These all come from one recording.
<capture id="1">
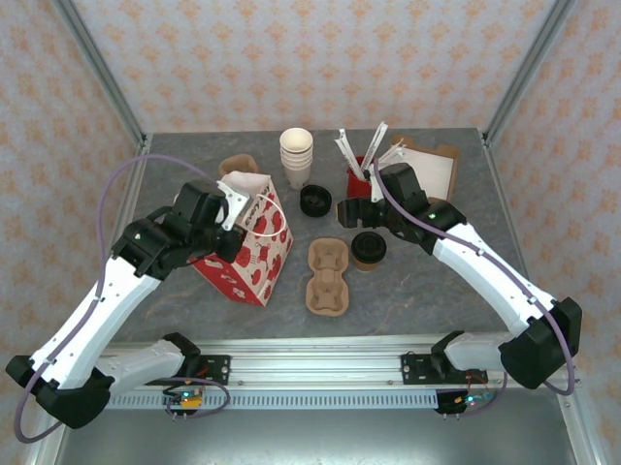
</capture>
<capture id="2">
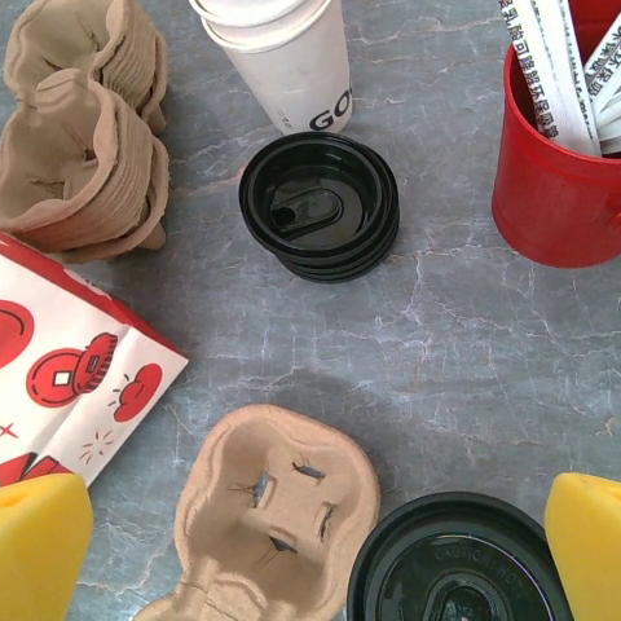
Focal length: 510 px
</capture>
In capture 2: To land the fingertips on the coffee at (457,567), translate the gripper 2.0 inches right, 3.7 inches down and 2.2 inches forward.
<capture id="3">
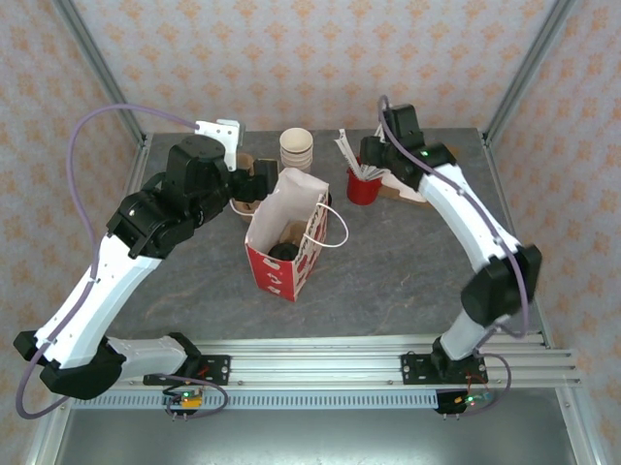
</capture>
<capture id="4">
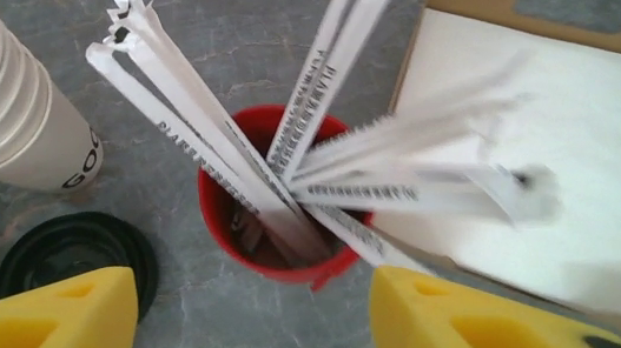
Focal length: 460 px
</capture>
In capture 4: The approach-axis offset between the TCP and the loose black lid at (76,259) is 6.8 inches.
